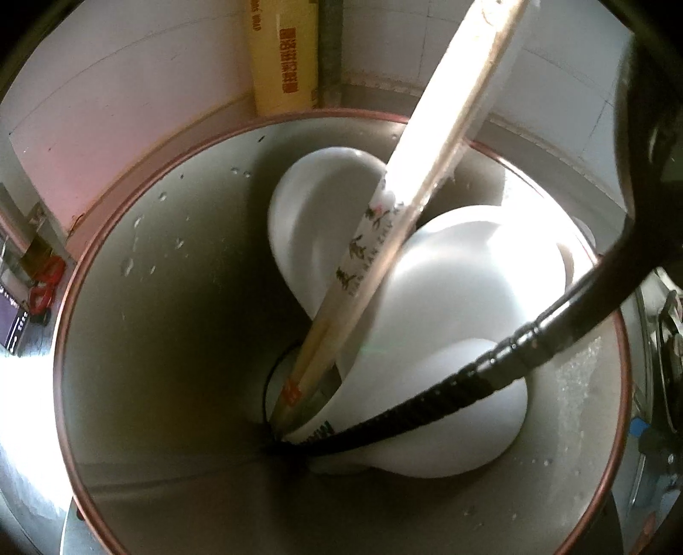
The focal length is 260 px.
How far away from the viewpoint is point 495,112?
0.272 m

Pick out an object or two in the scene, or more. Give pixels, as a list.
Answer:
- black ribbed handle (491, 363)
- metal utensil holder (128, 239)
- yellow box (282, 56)

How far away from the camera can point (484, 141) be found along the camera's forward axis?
12.58 inches
